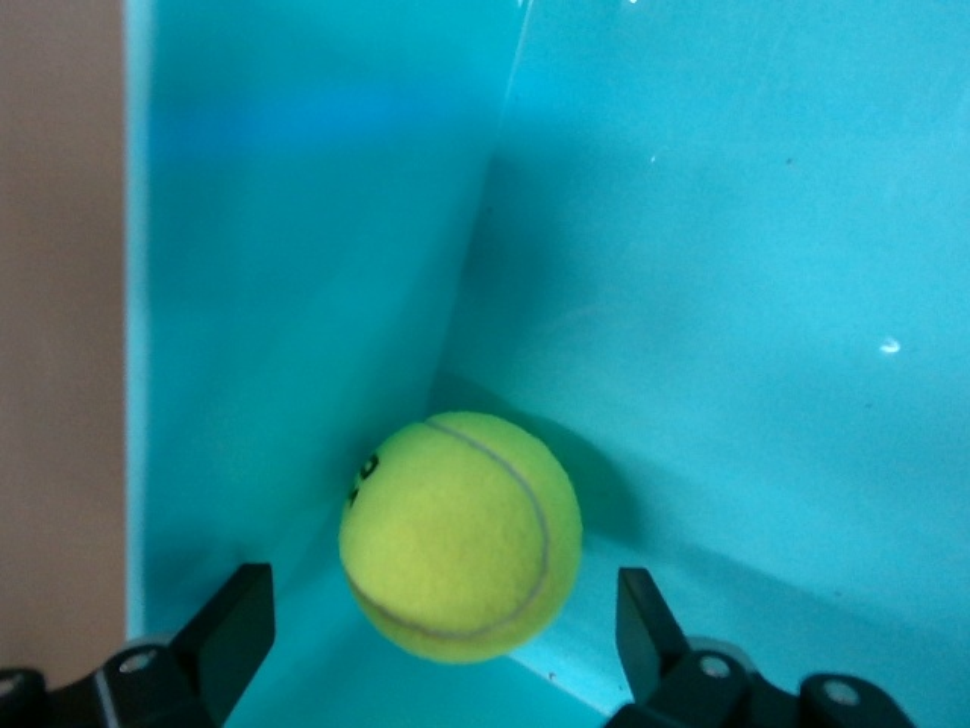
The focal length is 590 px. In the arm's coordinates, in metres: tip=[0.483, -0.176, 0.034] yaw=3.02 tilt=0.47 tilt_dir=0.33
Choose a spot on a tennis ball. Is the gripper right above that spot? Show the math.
Tennis ball: pixel (463, 530)
Spot straight below the gripper: (450, 580)
Error right in the picture ≈ 0.008 m
Error up in the picture ≈ 0.022 m
Picture right, in the arm's axes = (cos(yaw), sin(yaw)) = (cos(3.02), sin(3.02)) = (-0.993, 0.121)
Picture up, in the arm's axes = (-sin(yaw), cos(yaw)) = (-0.121, -0.993)
Move = error right × picture right + error up × picture up = 0.008 × (-0.993, 0.121) + 0.022 × (-0.121, -0.993) = (-0.011, -0.021) m
New position = tip + move = (0.483, -0.176) + (-0.011, -0.021) = (0.472, -0.197) m
Length of the move = √((-0.011)² + (-0.021)²) = 0.024 m
Lined up (within 0.02 m)? 0.024 ≥ 0.02, so no
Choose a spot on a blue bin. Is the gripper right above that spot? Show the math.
Blue bin: pixel (658, 234)
Spot straight below the gripper: (450, 580)
Error right in the picture ≈ 0.044 m
Error up in the picture ≈ 0.092 m
Picture right, in the arm's axes = (cos(yaw), sin(yaw)) = (cos(3.02), sin(3.02)) = (-0.993, 0.121)
Picture up, in the arm's axes = (-sin(yaw), cos(yaw)) = (-0.121, -0.993)
Move = error right × picture right + error up × picture up = 0.044 × (-0.993, 0.121) + 0.092 × (-0.121, -0.993) = (-0.055, -0.086) m
New position = tip + move = (0.483, -0.176) + (-0.055, -0.086) = (0.428, -0.262) m
Length of the move = √((-0.055)² + (-0.086)²) = 0.102 m
Lined up (within 0.02 m)? 0.102 ≥ 0.02, so no
